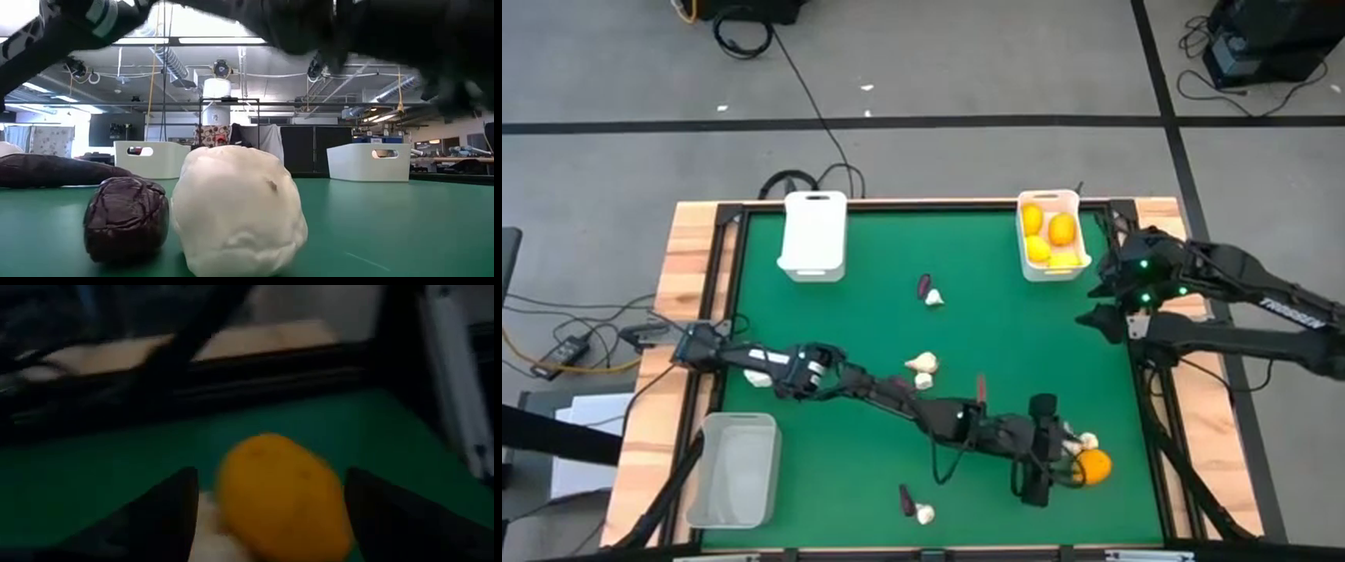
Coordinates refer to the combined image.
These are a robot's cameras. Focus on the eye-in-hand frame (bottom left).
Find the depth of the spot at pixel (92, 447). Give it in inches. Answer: 9.8 in
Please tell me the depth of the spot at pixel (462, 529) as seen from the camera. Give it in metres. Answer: 0.066 m
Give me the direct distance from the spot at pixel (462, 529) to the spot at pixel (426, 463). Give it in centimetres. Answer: 16.7 cm
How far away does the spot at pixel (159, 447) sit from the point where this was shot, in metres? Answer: 0.246 m
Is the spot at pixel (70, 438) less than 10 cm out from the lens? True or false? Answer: false
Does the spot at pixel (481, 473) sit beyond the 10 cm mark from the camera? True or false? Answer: true
